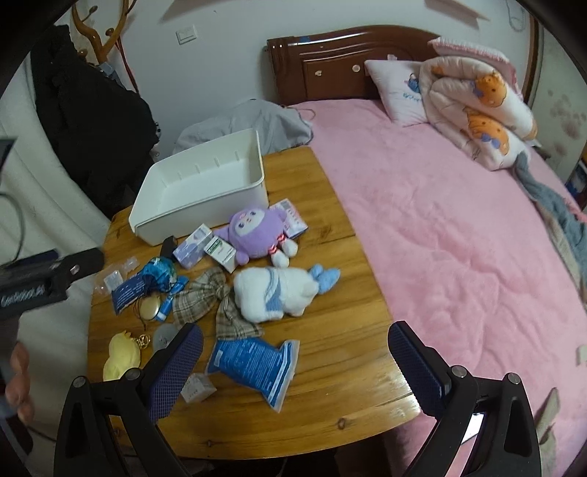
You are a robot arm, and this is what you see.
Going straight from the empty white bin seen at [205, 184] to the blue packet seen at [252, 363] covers 454 mm.
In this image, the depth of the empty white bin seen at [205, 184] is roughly 524 mm.
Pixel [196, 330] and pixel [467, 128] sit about 1108 mm from each other.
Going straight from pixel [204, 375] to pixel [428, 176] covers 798 mm.
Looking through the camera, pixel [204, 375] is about 283 mm away.
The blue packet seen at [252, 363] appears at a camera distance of 260 mm.
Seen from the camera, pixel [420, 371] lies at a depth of 72 mm.
